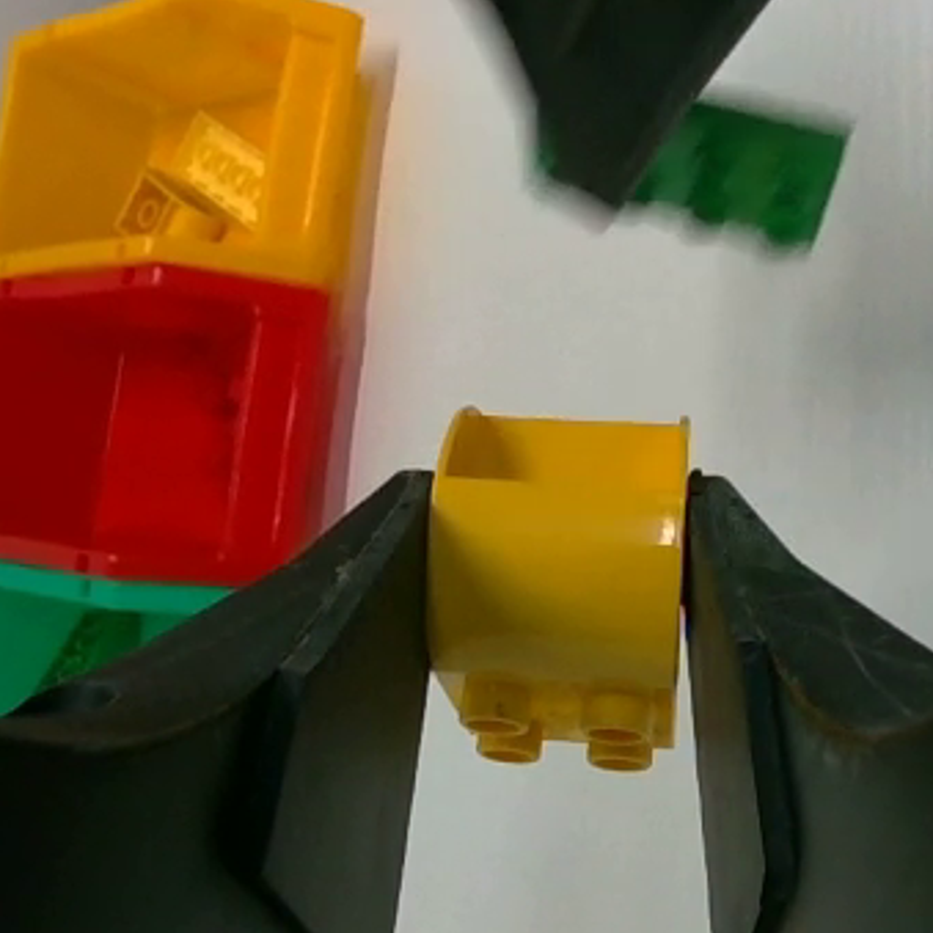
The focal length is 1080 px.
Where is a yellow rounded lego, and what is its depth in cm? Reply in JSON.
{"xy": [557, 573], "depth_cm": 12.9}
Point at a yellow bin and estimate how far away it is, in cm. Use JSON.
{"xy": [166, 133], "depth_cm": 55.4}
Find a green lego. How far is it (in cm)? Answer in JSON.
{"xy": [736, 169], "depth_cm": 21.3}
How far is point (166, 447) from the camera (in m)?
0.511
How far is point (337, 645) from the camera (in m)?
0.093
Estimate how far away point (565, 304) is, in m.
0.402
